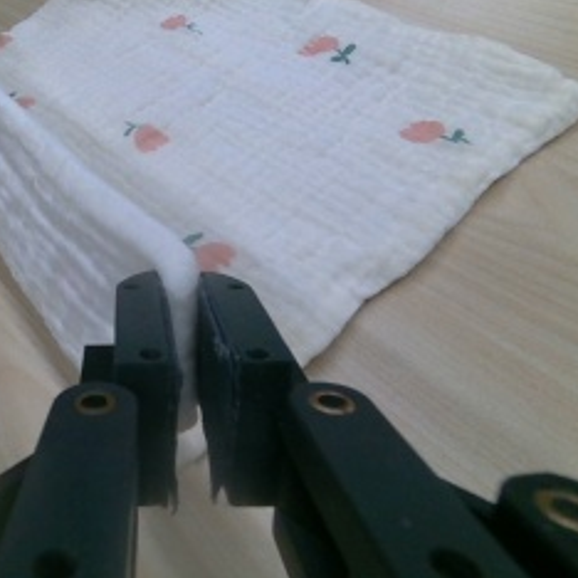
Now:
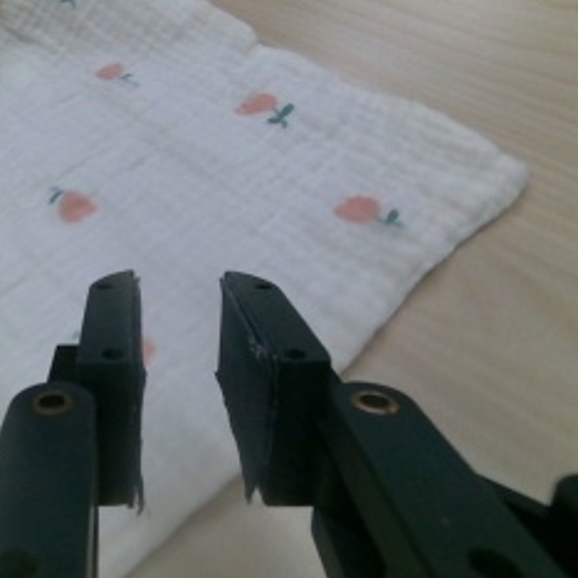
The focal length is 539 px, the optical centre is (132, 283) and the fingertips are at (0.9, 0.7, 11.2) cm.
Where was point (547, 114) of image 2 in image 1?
out of view
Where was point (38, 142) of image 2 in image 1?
[108, 85]
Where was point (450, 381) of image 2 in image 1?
[518, 273]
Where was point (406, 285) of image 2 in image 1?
[473, 192]
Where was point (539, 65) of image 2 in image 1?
out of view
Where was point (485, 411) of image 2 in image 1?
[552, 297]
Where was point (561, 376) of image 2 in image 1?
out of view
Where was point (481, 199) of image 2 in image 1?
[545, 117]
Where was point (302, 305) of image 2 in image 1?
[372, 213]
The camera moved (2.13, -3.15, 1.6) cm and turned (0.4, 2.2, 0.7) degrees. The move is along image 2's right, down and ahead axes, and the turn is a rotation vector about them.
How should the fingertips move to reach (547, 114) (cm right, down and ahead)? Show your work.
Same point in image 1: out of view, so can't triangulate
Estimated depth ≈ 20.2 cm
Right of the camera ≈ 15.7 cm
Down from the camera ≈ -6.4 cm
Offset = (right, down, depth) - fingertips = (15.7, -6.4, 20.2) - (0.9, 0.7, 11.2) = (14.8, -7.1, 9.0) cm
Would the fingertips close on that exact spot? no
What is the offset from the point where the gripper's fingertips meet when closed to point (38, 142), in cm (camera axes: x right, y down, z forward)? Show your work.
Same point in image 1: (108, 85)
Lens distortion: small
Without the rotation = (108, 85) rotated by (-0.4, -2.2, -0.7) degrees = (85, 89)
Disparity in y = 89 - 142 = -53 px
Pixels from centre = 89 - 283 = -194 px
Depth = (focal length * move down - pixels from centre * move ahead) / disparity = (539 * (-3.15) - (-194) * 1.6) / (-53) = (-1697.85 - (-310.4)) / (-53) = -1387.45 / (-53) = 26.2 cm
Right of the camera = (x - centre x) * depth / focal length = (38 - 132) * 26.2 / 539 = -4.6 cm
Down from the camera = (y - centre y) * depth / focal length = (142 - 283) * 26.2 / 539 = -6.9 cm
Offset = (right, down, depth) - fingertips = (-4.6, -6.9, 26.2) - (0.9, 0.7, 11.2) = (-5.5, -7.6, 15.0) cm
Would the fingertips close on that exact spot? no
